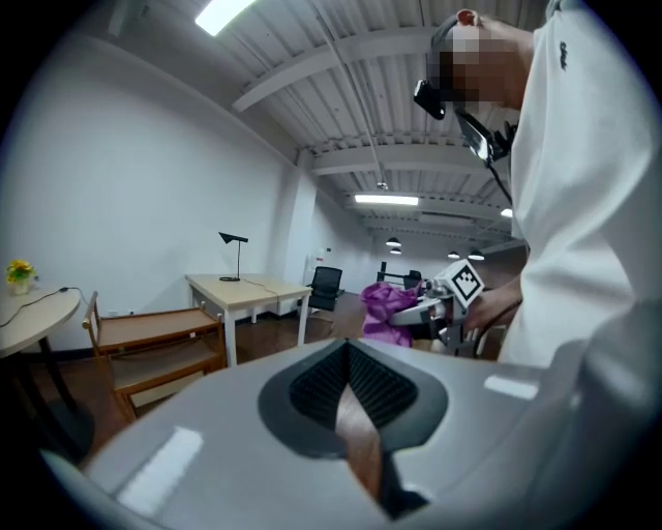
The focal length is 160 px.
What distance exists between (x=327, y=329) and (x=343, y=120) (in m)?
2.96

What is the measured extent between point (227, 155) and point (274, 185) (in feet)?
2.64

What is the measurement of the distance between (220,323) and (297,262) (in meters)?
1.72

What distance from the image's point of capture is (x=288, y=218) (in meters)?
2.24

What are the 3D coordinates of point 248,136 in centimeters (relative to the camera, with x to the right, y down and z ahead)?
(-111.3, -167.6, 154.7)

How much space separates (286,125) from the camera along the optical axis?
1797mm

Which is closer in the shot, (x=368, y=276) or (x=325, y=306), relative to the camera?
(x=325, y=306)

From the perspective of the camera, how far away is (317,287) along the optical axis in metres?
2.46

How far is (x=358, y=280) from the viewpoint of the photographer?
5079 mm

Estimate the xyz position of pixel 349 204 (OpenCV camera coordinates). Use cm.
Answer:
(40.5, -160.0, 400.6)

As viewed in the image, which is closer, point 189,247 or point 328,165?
point 189,247

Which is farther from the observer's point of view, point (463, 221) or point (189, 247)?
point (463, 221)

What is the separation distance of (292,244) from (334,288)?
924 millimetres

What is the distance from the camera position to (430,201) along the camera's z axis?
3.10 metres

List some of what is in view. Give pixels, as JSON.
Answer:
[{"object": "shelf", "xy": [145, 336]}]

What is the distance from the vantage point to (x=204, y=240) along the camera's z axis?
53.79 inches

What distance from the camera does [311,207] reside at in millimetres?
2599

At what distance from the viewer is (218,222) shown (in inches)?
58.48
